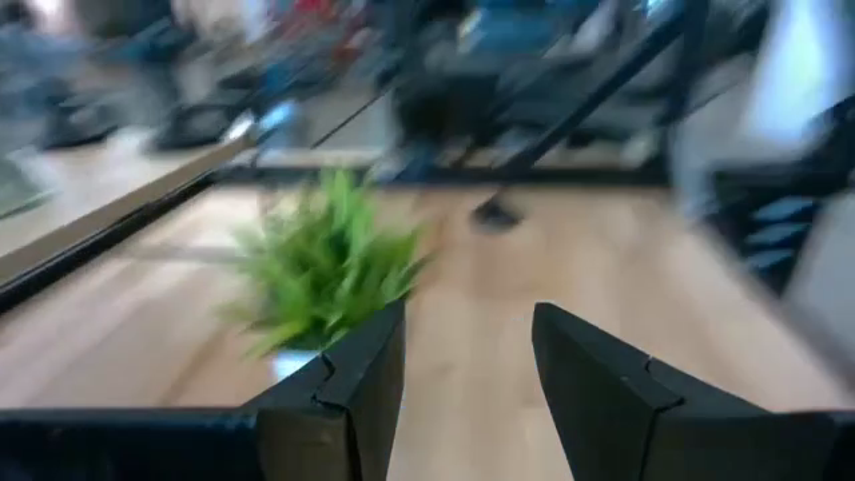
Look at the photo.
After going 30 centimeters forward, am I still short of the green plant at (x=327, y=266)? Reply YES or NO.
NO
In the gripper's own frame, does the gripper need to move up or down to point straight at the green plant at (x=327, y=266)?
down
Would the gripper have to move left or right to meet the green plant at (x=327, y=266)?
left
